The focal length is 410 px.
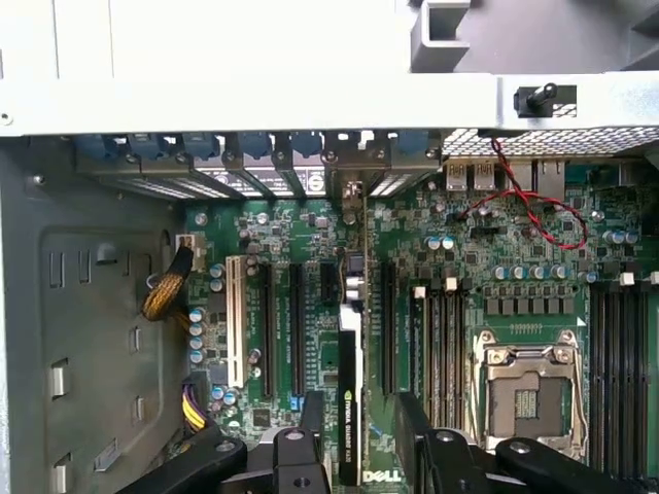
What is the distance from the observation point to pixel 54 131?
0.123 meters

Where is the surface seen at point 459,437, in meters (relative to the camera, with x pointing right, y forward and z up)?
(0.032, 0.097, -0.045)

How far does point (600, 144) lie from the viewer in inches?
8.36

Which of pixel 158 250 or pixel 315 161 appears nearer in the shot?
pixel 315 161

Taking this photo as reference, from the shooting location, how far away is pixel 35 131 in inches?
4.83

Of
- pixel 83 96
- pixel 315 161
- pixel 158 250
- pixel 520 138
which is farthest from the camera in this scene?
pixel 158 250

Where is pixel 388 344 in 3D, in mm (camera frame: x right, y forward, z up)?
(40, 272, -62)

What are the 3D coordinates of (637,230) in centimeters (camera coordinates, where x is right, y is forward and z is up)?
(21.3, 27.6, 1.5)

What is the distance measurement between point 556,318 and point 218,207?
0.799ft

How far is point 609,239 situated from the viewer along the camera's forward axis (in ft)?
0.896

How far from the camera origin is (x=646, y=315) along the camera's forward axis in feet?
0.901

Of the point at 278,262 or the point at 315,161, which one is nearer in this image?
the point at 315,161

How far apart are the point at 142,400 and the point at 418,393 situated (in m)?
0.173

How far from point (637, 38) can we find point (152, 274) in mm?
361

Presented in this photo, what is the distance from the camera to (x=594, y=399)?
0.903 feet

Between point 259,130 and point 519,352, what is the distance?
236mm

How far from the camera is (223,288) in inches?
10.81

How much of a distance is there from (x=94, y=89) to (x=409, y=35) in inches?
9.45

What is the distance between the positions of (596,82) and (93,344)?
21.7cm

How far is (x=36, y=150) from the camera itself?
0.144 meters

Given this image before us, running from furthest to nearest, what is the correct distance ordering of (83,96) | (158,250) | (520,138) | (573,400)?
(573,400) → (158,250) → (520,138) → (83,96)

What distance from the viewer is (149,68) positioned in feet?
0.973

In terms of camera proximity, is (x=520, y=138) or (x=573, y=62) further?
(x=573, y=62)
